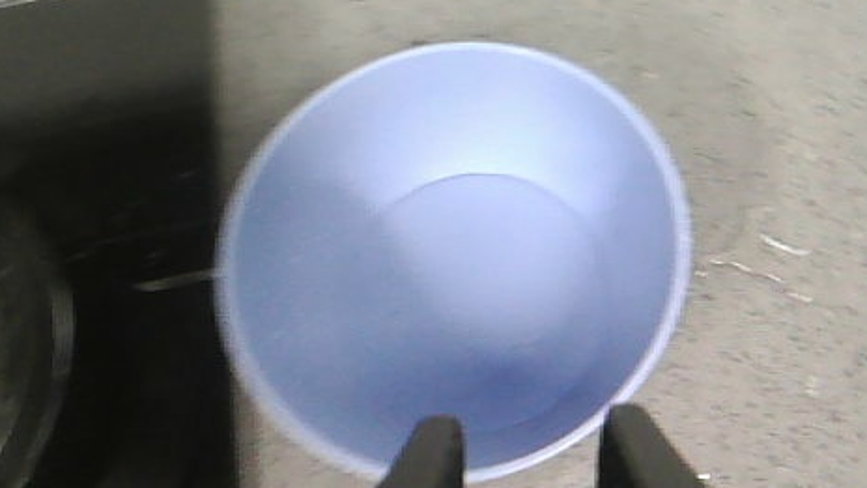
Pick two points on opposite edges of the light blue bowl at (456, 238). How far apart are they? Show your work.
Actual size: about 15.1 cm
Edges: (219, 247), (687, 272)
Apparent size = sqrt((687 - 219)^2 + (272 - 247)^2) = 469 px
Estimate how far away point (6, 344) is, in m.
0.351
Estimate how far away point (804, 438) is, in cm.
33.2
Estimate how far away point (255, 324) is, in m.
0.301
